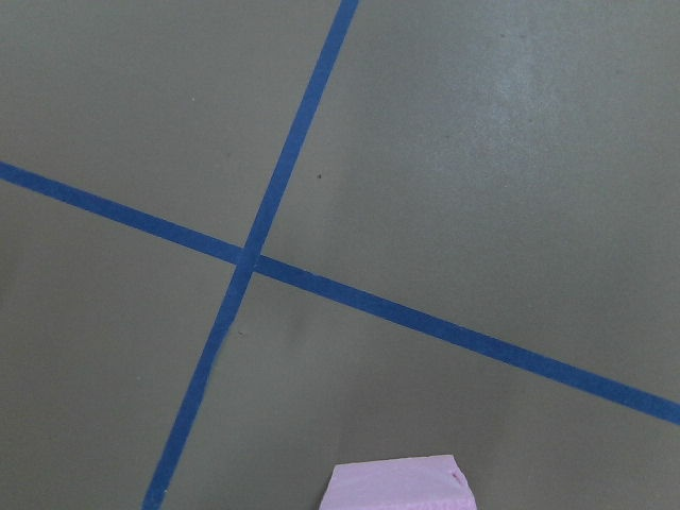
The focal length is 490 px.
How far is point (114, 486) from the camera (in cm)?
25.7
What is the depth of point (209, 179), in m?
0.276
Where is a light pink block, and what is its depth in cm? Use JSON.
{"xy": [423, 493], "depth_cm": 20.8}
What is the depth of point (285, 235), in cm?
26.9
